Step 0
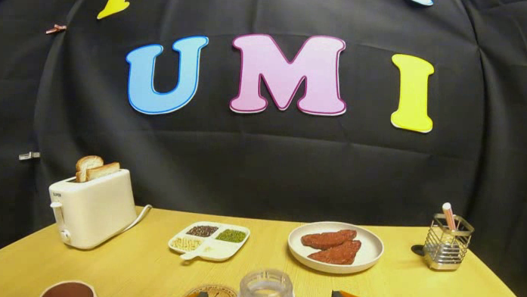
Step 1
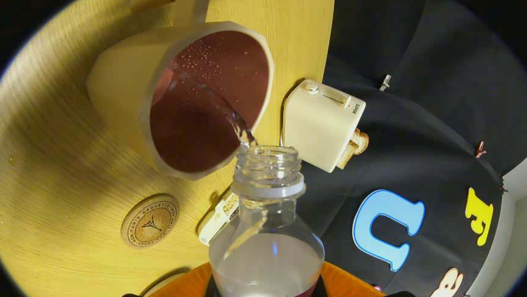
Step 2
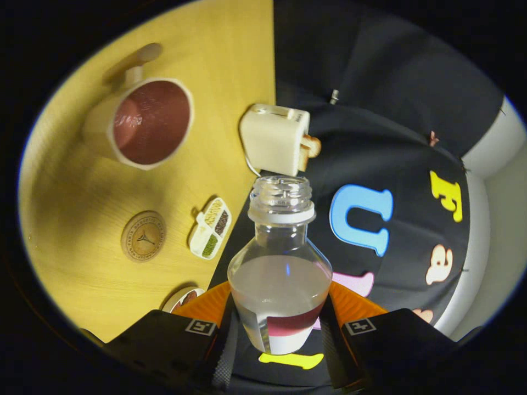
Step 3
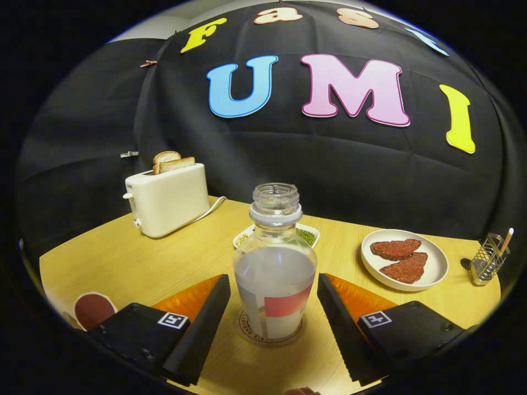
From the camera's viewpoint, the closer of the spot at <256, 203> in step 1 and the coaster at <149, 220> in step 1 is the spot at <256, 203> in step 1.
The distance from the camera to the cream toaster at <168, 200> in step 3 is thirty-eight centimetres.
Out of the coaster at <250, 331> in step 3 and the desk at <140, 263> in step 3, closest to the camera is the coaster.
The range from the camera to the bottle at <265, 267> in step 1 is seven centimetres.
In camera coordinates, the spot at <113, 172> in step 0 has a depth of fifty-three centimetres.
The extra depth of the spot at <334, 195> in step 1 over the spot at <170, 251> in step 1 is forty centimetres.
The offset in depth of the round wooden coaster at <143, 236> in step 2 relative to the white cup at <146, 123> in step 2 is seven centimetres.
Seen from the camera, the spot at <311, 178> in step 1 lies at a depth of sixty-eight centimetres.
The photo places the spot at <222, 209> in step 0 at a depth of seventy-four centimetres.
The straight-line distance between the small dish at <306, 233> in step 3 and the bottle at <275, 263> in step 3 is twenty-six centimetres.
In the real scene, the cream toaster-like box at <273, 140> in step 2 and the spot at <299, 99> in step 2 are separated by seventy-four centimetres, point to point.
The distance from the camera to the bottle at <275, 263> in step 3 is ten centimetres.
